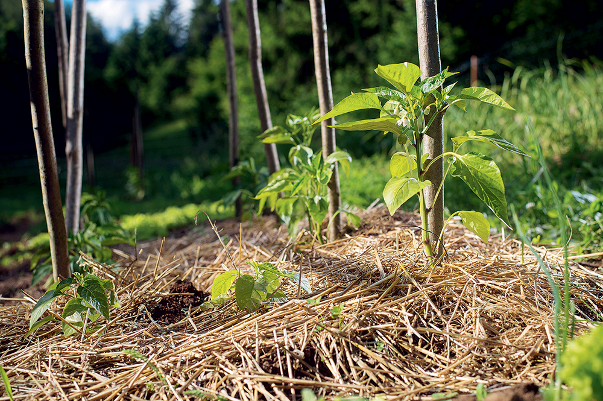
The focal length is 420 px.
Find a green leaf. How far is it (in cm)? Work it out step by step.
Location: (488, 140)
Endpoints: (452, 138), (529, 155)
Size in pixels = √((529 − 452)² + (155 − 138)²) = 79 px
Real size ≈ 11.0 cm
Depth = focal length × real size ÷ size in pixels = 420 × 11.0 ÷ 79 = 58.5 cm
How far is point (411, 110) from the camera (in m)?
0.610
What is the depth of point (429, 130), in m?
0.654
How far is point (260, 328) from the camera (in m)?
0.595
